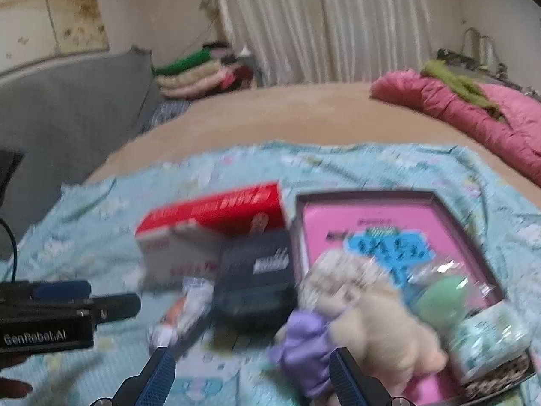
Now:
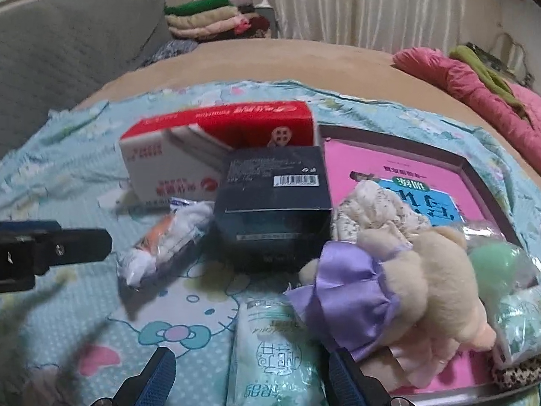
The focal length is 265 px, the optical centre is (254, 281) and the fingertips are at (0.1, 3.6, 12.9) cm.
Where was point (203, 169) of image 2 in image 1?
[204, 255]
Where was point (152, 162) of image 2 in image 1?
[163, 253]
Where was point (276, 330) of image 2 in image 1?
[265, 376]
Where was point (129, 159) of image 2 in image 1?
[144, 252]
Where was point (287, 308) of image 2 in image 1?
[271, 360]
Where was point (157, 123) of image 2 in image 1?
[162, 219]
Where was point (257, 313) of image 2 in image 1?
[252, 364]
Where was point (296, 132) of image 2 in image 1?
[272, 216]
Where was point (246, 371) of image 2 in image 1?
[245, 405]
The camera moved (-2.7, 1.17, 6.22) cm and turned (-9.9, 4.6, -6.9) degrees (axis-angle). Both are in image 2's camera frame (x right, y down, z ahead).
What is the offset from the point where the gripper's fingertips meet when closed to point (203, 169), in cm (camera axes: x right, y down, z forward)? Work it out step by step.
Match in image 1: (204, 255)
Lens distortion: too large to triangulate
Depth by eye ≈ 21.6 cm
Right of the camera ≈ -4.6 cm
Down from the camera ≈ -9.9 cm
Offset = (right, down, depth) - fingertips = (-4.6, -9.9, 21.6) - (0.1, 3.6, 12.9) = (-4.7, -13.5, 8.7) cm
Between the fingers? no
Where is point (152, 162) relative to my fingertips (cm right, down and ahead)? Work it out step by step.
Match in image 1: (163, 253)
Lens distortion: too large to triangulate
Depth by eye ≈ 21.1 cm
Right of the camera ≈ -9.4 cm
Down from the camera ≈ -10.9 cm
Offset = (right, down, depth) - fingertips = (-9.4, -10.9, 21.1) - (0.1, 3.6, 12.9) = (-9.5, -14.5, 8.2) cm
Between the fingers? no
